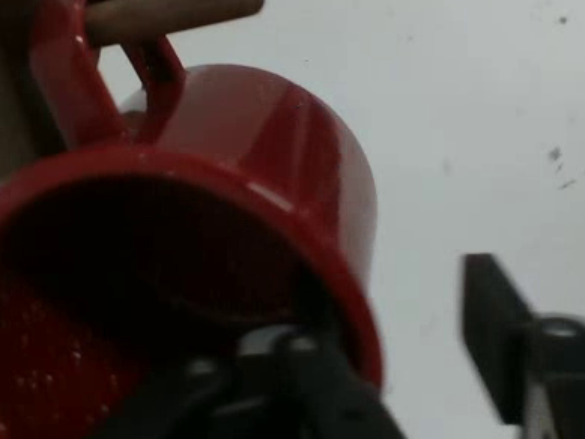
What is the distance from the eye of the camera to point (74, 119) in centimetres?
18.5

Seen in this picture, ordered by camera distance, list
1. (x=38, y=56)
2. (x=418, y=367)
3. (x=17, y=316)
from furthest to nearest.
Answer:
(x=418, y=367)
(x=17, y=316)
(x=38, y=56)

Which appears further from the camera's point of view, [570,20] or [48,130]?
[570,20]

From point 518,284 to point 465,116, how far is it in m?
0.108

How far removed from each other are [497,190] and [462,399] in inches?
4.84

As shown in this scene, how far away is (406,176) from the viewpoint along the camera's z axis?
510mm

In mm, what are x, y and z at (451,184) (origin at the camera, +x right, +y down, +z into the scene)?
(88, -20, 509)

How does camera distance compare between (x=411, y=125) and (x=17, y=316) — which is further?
(x=411, y=125)

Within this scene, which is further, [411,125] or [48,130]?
[411,125]

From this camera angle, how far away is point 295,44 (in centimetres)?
55.1

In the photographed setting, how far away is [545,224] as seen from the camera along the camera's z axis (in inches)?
19.70

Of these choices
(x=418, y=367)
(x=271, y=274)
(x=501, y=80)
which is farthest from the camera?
(x=501, y=80)

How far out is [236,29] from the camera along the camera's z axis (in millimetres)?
554

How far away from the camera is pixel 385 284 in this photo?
1.566 feet

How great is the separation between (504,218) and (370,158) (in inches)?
3.14

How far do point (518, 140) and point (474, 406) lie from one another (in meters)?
0.161

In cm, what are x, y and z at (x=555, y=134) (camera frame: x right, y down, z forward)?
(15.0, -4.9, 52.9)

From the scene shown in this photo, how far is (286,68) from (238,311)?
1.002 ft

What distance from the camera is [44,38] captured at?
18.1 cm

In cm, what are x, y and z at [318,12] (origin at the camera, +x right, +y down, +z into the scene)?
(1.6, -12.9, 56.4)

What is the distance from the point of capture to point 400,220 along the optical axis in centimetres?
49.6

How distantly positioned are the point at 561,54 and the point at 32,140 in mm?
423

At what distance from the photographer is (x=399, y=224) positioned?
19.48 inches
